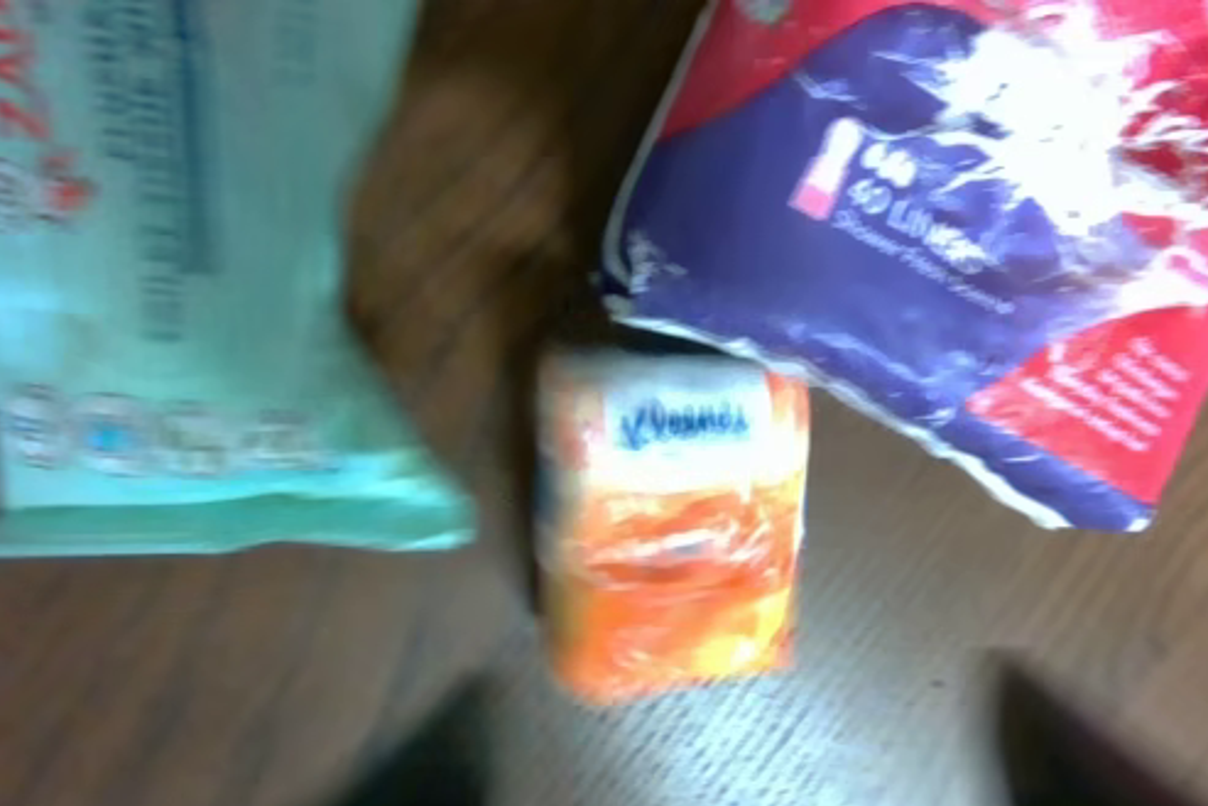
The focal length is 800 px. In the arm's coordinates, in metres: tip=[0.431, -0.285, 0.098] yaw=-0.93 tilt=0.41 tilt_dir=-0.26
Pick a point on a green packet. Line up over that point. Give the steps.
Green packet: at (199, 432)
Spot straight below the gripper: (615, 556)
Offset right in the image: about -0.072 m
Offset up in the image: about 0.027 m
Image right, in the arm's axes = (cos(yaw), sin(yaw)) = (cos(-0.93), sin(-0.93)) = (0.598, -0.802)
Image up, in the arm's axes = (-sin(yaw), cos(yaw)) = (0.802, 0.598)
Move = offset right * image right + offset up * image up = -0.072 * (0.598, -0.802) + 0.027 * (0.802, 0.598) = (-0.021, 0.074) m
Goal = tip + move = (0.431, -0.285) + (-0.021, 0.074) = (0.410, -0.211) m
Distance to move = sqrt((-0.021)^2 + 0.074^2) = 0.077 m
Lined up before moving (within 0.02 m)? 0.077 >= 0.02, so no
